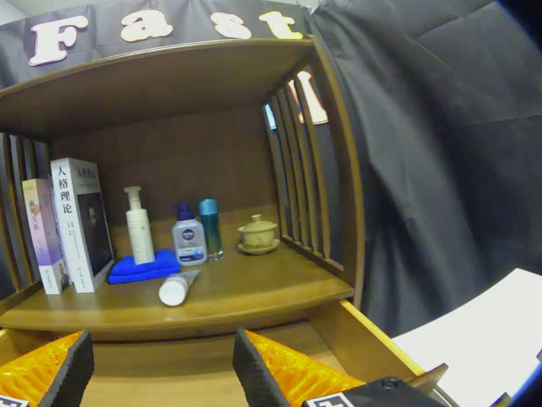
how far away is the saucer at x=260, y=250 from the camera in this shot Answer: 517 mm
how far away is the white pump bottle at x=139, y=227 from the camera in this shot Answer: 476 mm
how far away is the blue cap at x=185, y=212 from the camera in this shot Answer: 490 mm
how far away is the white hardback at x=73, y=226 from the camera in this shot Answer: 361 mm
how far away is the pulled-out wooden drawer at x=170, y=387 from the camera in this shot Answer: 282 mm
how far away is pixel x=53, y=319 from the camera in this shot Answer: 254 mm
